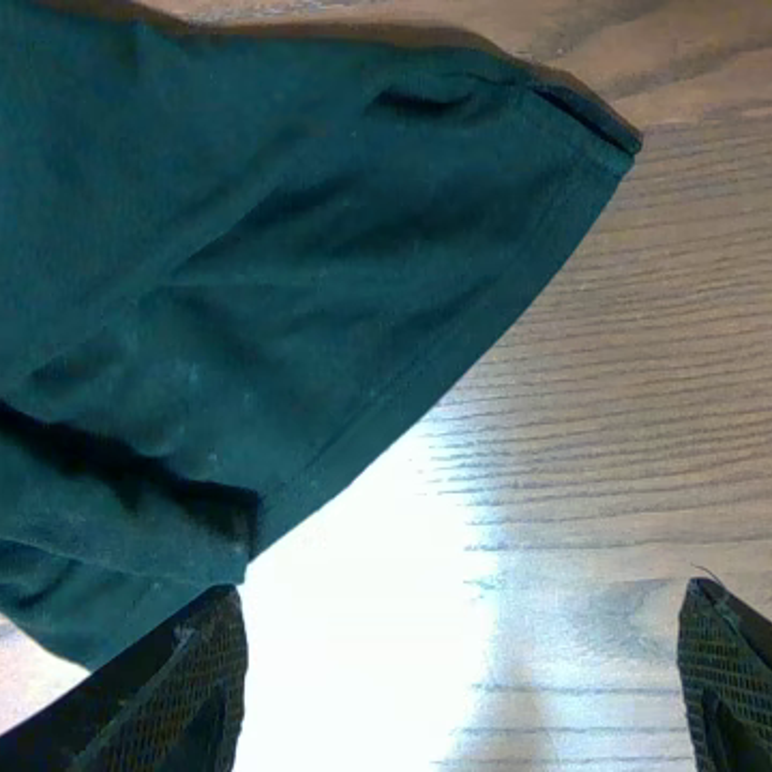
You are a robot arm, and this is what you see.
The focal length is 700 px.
* **gripper lateral delta to the fabric at 166,247:** Left: 10.7 cm
* **forward TCP travel left to the fabric at 166,247:** 17.9 cm
* **Tool tip up/down in camera frame to the fabric at 166,247:** Up
